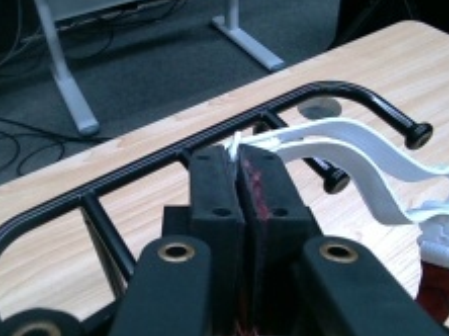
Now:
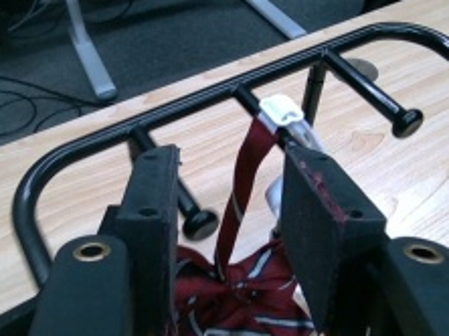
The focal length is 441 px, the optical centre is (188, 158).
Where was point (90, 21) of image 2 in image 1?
[71, 57]
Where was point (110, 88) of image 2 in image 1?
[92, 123]
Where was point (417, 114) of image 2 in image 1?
[343, 173]
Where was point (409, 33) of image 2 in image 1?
[343, 91]
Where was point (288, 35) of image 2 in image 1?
[265, 65]
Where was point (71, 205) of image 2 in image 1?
[47, 252]
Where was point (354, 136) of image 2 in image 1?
hidden
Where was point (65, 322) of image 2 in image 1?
on the gripper
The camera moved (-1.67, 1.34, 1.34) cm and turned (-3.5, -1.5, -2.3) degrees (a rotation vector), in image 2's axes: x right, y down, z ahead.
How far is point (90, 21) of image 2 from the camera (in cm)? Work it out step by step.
Match in image 1: (71, 57)
Lens distortion: small
With the camera's turn undone = (71, 57) rotated by (3.5, 1.5, 2.3) degrees = (86, 25)
Shift in x = 86 − 90 = -4 px, too small to triangulate
Depth by eye ≈ 182.1 cm
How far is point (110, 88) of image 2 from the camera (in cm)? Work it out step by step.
Match in image 1: (92, 123)
Lens distortion: small
With the camera's turn undone = (92, 123) rotated by (3.5, 1.5, 2.3) degrees = (105, 92)
Shift in x = 105 − 110 = -5 px, too small to triangulate
Depth by eye ≈ 144.7 cm
